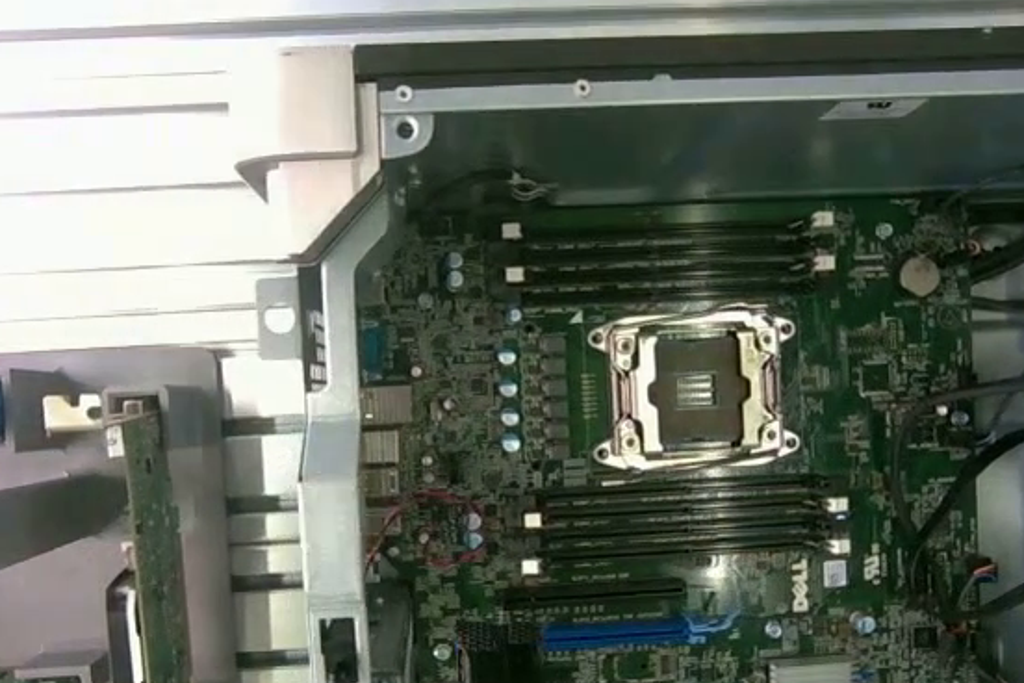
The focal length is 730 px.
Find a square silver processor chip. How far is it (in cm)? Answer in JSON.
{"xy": [694, 377], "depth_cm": 35.5}
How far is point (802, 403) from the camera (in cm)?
35.9
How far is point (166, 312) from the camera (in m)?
0.369
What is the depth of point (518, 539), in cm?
35.5
